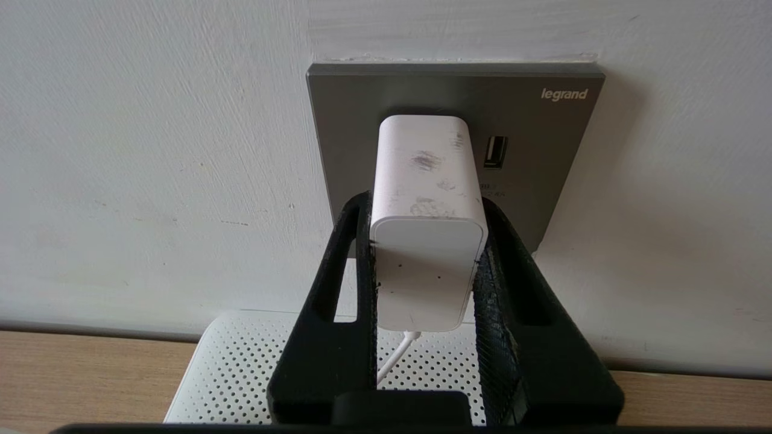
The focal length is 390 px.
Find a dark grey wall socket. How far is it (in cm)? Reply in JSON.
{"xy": [542, 151], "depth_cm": 13.1}
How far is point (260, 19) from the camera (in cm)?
11.8
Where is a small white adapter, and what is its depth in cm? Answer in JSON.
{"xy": [426, 180], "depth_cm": 10.5}
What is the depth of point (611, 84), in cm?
12.1
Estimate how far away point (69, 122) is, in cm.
15.5
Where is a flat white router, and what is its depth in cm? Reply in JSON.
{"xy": [241, 368], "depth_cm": 22.6}
